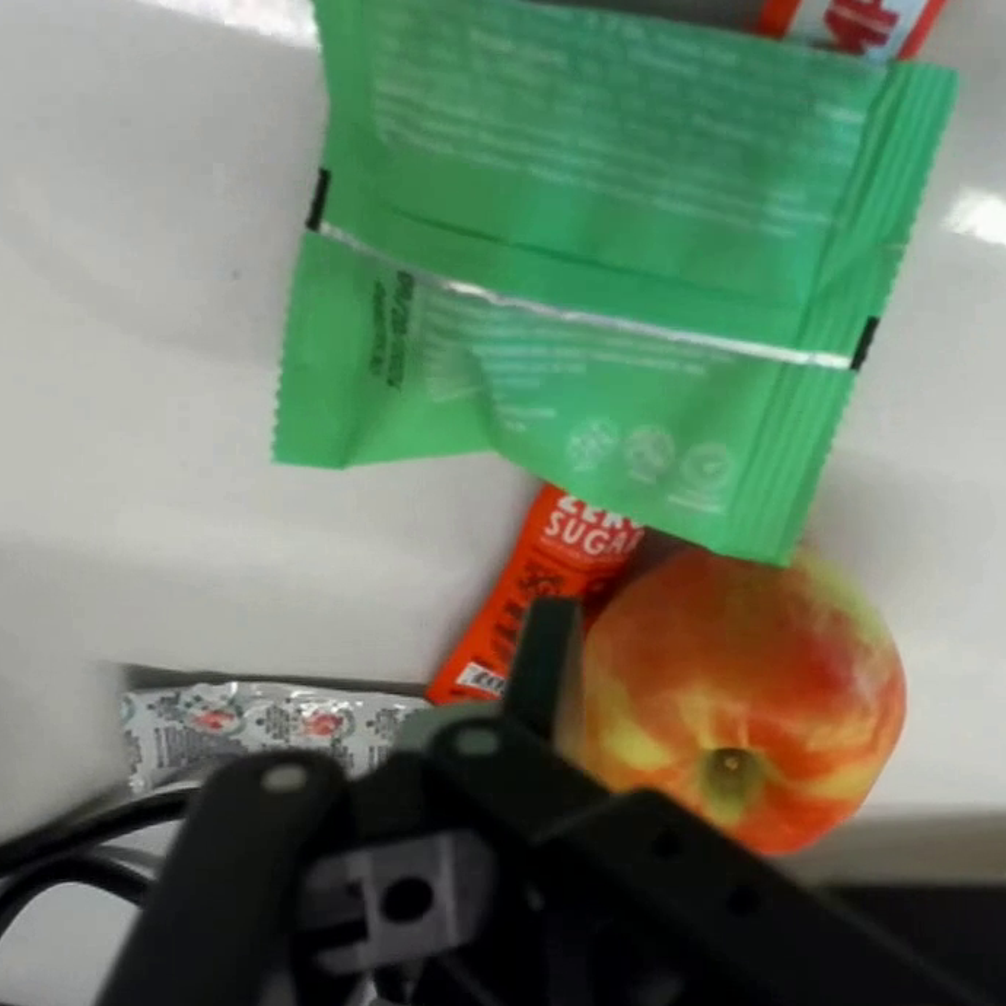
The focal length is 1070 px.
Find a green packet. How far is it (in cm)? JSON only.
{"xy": [620, 194], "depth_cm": 16.0}
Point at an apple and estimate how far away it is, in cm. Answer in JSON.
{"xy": [744, 665], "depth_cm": 19.8}
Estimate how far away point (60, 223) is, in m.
0.18
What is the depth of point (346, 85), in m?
0.16
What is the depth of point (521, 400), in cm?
17.6
